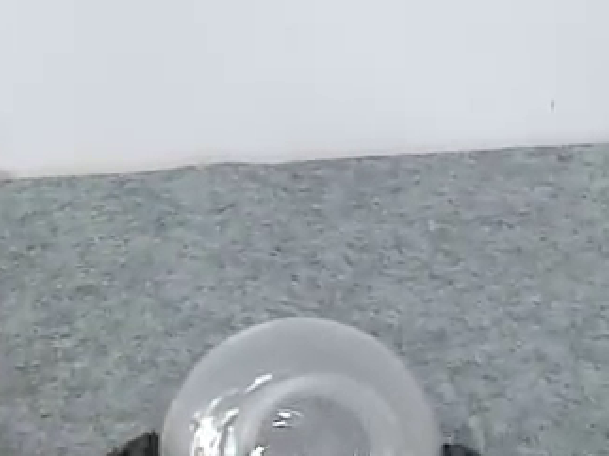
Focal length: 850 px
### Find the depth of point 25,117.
Close to 46 centimeters.

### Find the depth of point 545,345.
Close to 39 centimeters.

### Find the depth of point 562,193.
Close to 49 centimeters.

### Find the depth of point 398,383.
Close to 13 centimeters.

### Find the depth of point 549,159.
Close to 52 centimeters.

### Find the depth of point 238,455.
Close to 13 centimeters.

